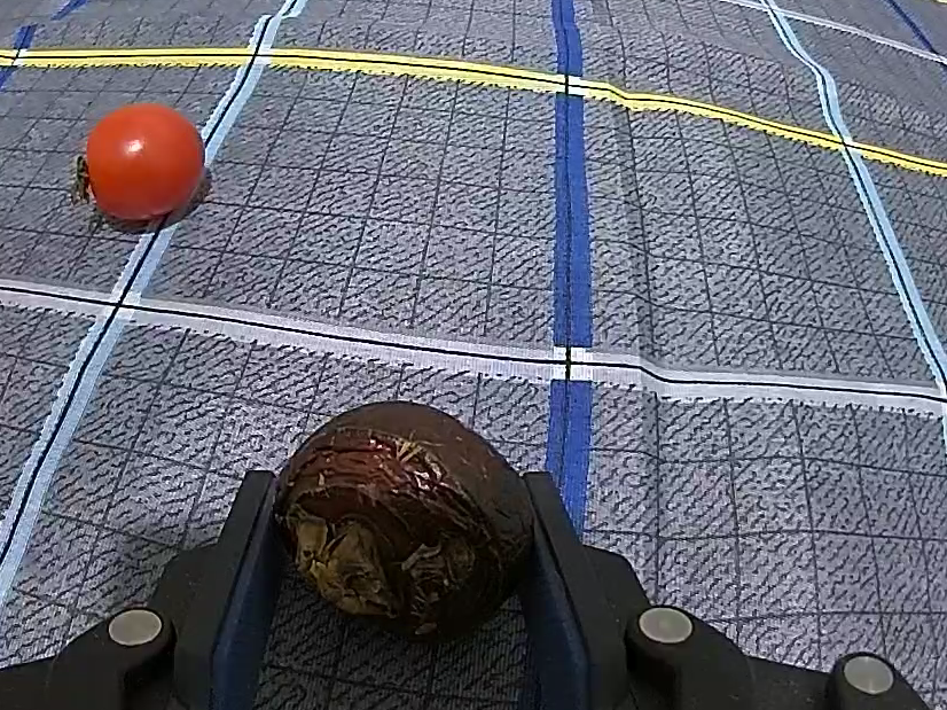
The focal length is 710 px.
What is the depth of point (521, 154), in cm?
19.2
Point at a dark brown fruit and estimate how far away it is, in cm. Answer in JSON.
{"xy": [401, 515], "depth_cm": 9.1}
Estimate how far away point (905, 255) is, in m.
0.17
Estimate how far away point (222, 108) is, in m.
0.21
